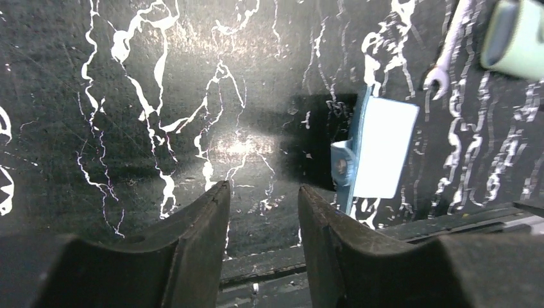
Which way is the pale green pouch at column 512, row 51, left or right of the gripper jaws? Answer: Right.
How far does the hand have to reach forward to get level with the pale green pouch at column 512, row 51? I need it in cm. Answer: 20.4 cm.
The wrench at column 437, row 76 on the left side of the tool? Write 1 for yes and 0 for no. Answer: 0
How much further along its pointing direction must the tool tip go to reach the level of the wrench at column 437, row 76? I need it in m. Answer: 0.182 m.
